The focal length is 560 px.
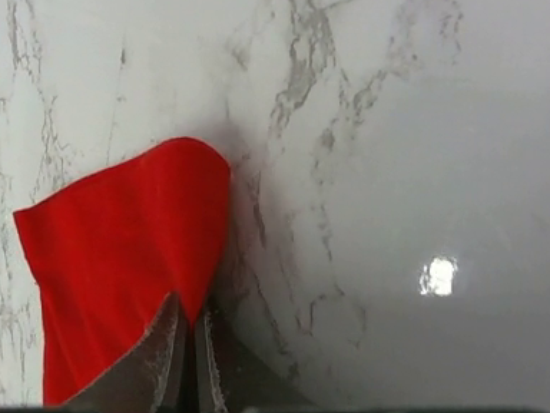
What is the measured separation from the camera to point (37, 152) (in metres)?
0.21

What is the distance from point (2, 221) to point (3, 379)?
71mm

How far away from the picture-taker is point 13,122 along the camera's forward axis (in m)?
0.22

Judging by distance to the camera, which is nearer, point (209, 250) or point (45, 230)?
point (209, 250)

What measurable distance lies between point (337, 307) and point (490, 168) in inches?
1.72

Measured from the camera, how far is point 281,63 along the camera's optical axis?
13.8cm

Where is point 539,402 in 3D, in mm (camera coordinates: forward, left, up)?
(103, -46, -34)

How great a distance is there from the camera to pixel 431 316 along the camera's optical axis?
115 mm

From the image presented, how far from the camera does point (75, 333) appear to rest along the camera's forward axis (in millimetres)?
188

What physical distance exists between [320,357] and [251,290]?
0.081 ft

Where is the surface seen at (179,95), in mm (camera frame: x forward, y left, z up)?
(160, 27, 32)

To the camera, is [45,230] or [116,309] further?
[45,230]

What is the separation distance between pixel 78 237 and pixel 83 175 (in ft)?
0.07

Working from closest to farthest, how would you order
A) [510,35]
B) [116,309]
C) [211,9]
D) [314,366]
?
[510,35]
[314,366]
[211,9]
[116,309]

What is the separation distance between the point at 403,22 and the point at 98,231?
0.368 ft

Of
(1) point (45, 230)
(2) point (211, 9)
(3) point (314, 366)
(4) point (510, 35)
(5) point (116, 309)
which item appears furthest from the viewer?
(1) point (45, 230)

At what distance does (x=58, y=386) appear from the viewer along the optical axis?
0.648 ft

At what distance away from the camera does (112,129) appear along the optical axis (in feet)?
0.59

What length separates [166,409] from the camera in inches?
2.91

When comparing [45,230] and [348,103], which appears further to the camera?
[45,230]

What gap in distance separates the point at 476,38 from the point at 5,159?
19.5 centimetres

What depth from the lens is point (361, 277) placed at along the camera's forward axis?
12.4 centimetres

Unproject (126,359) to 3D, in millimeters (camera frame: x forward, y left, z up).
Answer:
(96, 26, -27)
